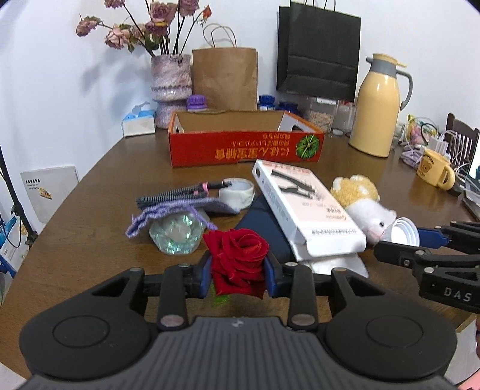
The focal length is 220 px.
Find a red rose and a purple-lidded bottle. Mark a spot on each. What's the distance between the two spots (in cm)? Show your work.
Red rose: at (239, 252), depth ≈ 13.2 cm
Purple-lidded bottle: at (195, 102), depth ≈ 61.3 cm
Offset across the image ≈ 34.7 cm
Depth offset = 61.3 − 13.2 = 48.1 cm
Distance = √(offset across the image² + depth offset²) = √(34.7² + 48.1²) = 59.3 cm
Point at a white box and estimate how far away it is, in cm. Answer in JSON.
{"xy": [315, 225], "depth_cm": 20.3}
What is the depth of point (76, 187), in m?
0.352
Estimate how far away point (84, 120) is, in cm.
69.2
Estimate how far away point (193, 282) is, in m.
0.095
